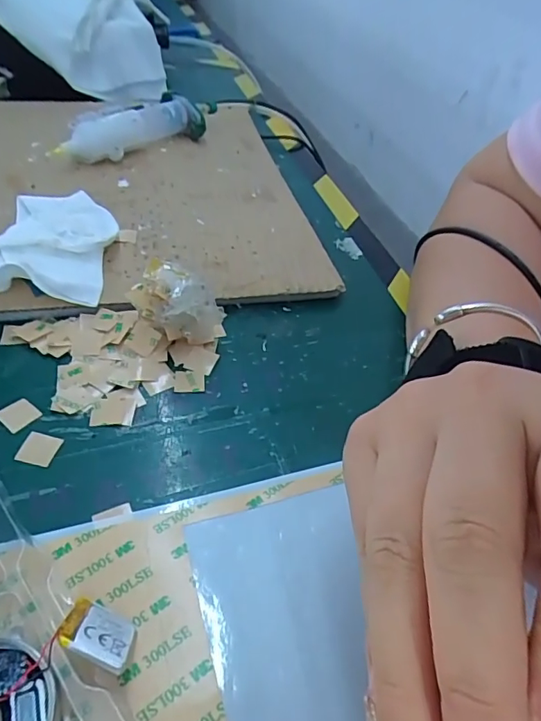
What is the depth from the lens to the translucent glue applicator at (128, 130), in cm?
42.4
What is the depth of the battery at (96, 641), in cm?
16.2
